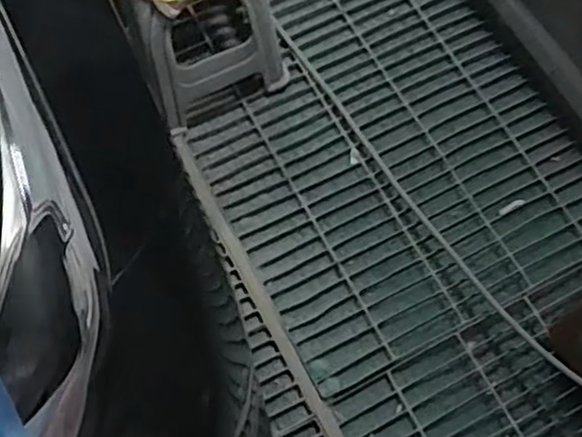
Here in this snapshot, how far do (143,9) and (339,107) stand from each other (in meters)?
0.562

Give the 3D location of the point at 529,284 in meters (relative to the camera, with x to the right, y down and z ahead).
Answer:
(0.568, 0.160, 1.540)

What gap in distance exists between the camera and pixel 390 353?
1476 mm

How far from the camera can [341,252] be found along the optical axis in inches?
62.20

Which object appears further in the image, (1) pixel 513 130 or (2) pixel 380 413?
(1) pixel 513 130

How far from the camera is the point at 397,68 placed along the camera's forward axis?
1814mm

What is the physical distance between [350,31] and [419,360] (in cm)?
91.3

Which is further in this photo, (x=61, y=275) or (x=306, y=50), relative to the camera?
(x=306, y=50)

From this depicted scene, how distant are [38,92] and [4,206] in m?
0.127

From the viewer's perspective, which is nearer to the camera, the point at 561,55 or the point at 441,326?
the point at 441,326

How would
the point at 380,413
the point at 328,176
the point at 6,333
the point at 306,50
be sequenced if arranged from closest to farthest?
the point at 6,333 < the point at 380,413 < the point at 328,176 < the point at 306,50

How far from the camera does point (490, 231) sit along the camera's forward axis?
5.196 feet

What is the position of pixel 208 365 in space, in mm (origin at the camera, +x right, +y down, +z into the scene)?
(-94, 171, 750)

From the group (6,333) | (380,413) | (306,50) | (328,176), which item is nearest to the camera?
(6,333)

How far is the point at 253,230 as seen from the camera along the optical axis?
1.612 meters

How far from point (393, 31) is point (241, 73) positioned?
465mm

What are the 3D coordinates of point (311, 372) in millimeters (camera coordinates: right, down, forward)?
(48, 350, 1455)

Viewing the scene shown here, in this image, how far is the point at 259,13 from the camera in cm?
152.0

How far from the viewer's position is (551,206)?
1.596m

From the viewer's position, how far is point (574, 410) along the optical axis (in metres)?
1.425

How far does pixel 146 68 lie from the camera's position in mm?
1497

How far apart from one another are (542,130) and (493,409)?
742 mm

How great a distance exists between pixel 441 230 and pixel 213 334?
95.6 cm
